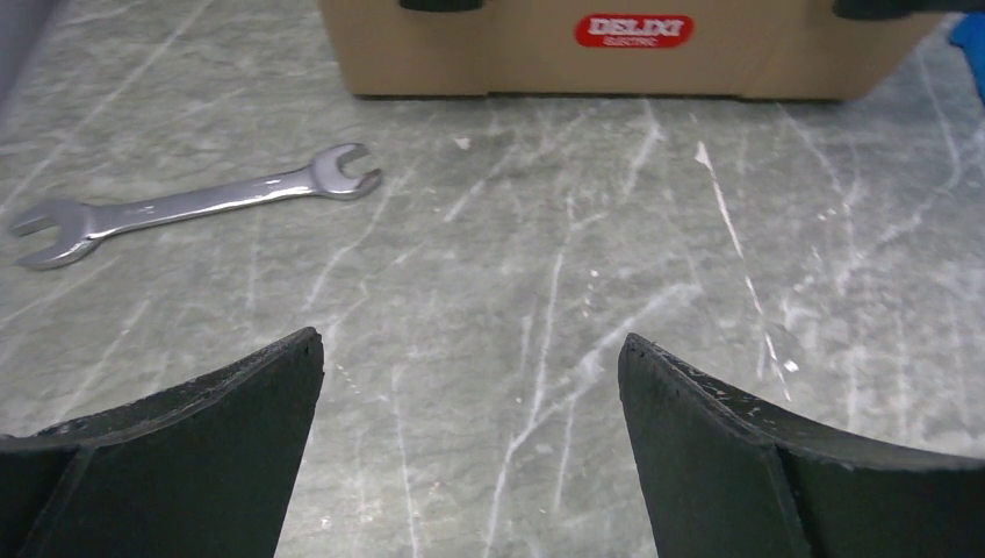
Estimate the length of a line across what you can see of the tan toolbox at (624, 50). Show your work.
Real size: about 40.0 cm
Endpoints: (335, 50), (911, 50)
Size in pixels = 911 - 335 = 576 px
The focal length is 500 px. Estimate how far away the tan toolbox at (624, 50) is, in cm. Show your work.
Depth = focal length * real size / size in pixels = 500 * 40.0 / 576 = 34.7 cm
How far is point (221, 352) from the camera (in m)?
0.284
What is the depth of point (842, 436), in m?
0.077
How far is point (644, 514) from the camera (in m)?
0.254
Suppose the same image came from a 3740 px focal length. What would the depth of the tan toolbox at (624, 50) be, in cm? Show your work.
Depth = focal length * real size / size in pixels = 3740 * 40.0 / 576 = 259.7 cm
